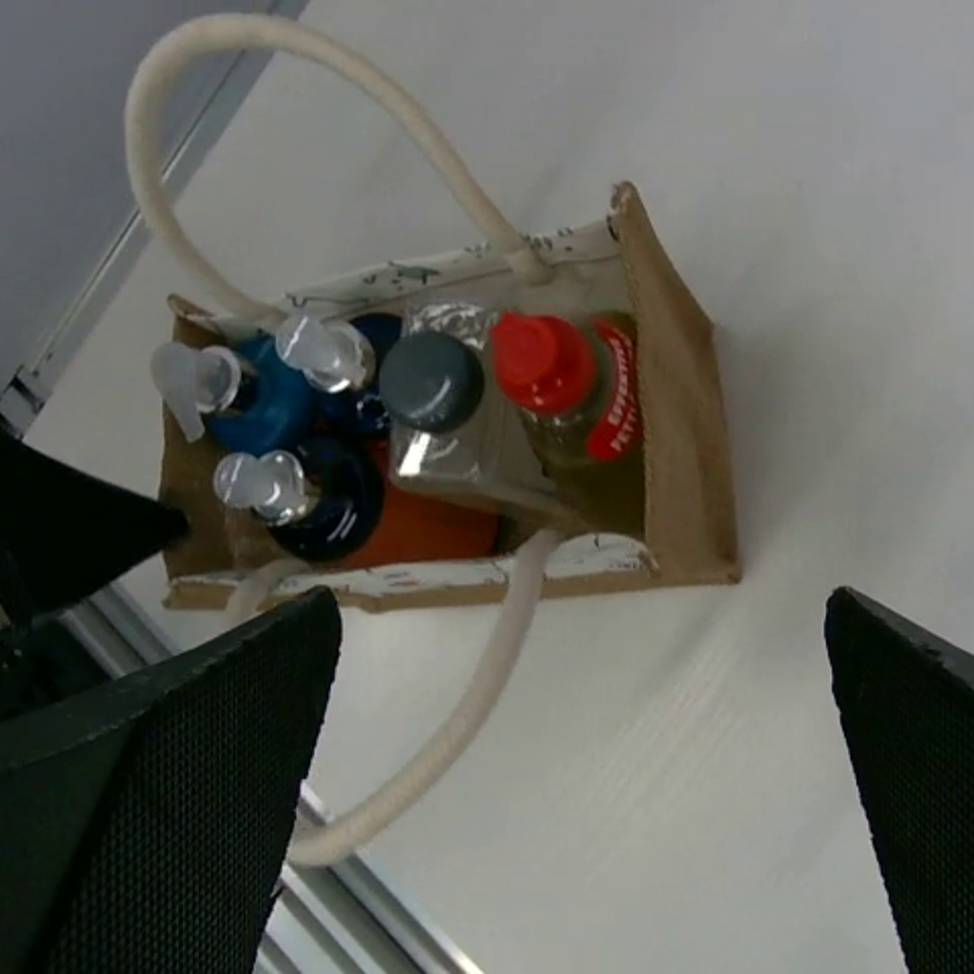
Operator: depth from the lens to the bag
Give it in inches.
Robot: 12.3 inches
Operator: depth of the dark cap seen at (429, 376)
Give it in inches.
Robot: 10.7 inches
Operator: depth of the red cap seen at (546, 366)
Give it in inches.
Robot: 9.2 inches
